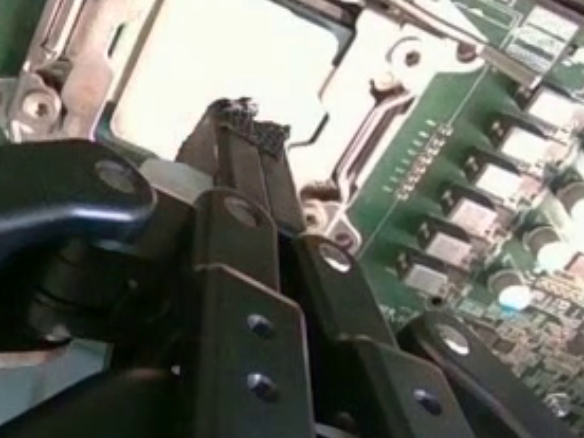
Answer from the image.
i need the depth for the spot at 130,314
around 11.1 cm
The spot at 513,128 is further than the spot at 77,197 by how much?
around 9.4 cm
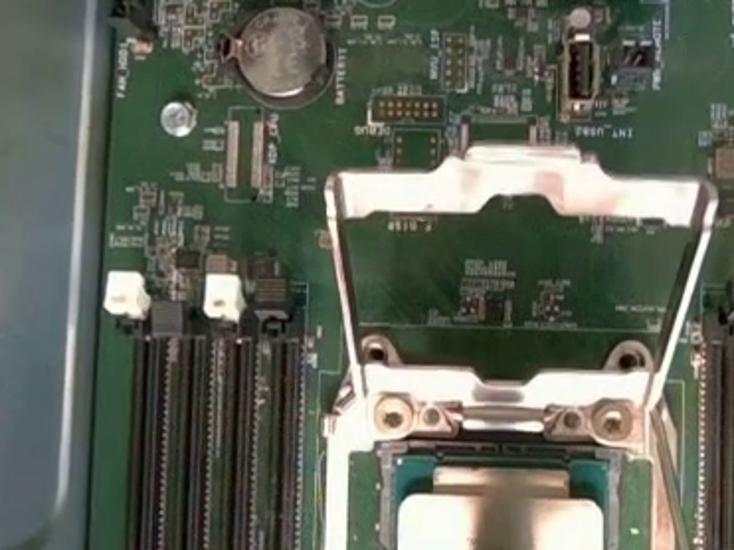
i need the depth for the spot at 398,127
around 17.6 cm
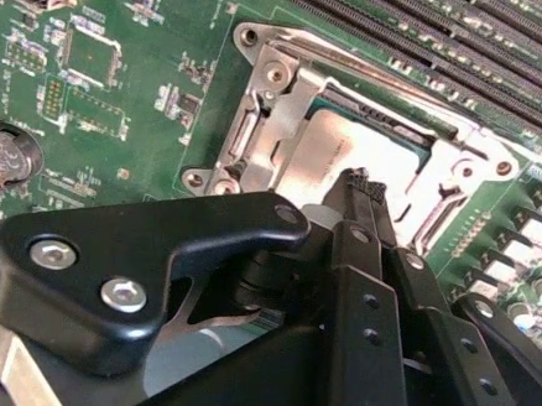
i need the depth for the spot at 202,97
around 16.9 cm
